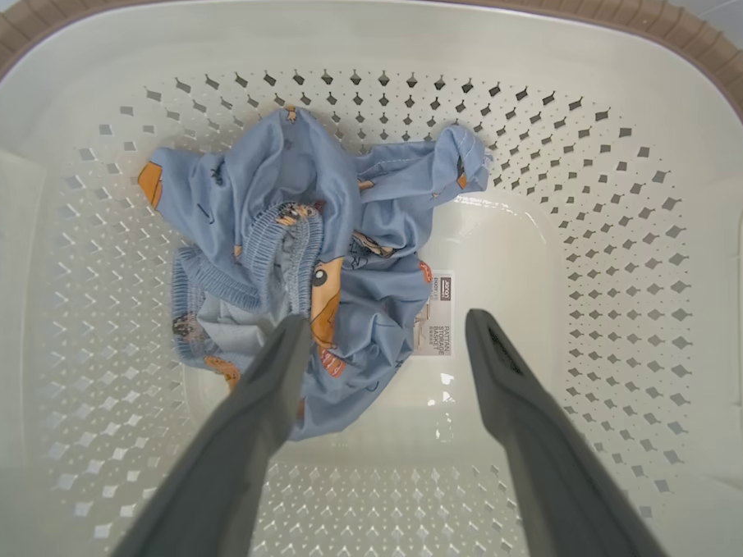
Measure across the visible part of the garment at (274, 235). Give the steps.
Actual size: about 15.2 cm
Opposite edges: (139, 175), (424, 303)
Apparent size = sqrt((424 - 139)^2 + (303 - 175)^2) = 312 px
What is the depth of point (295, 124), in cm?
17.9
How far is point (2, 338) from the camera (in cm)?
12.9
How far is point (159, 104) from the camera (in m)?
0.16
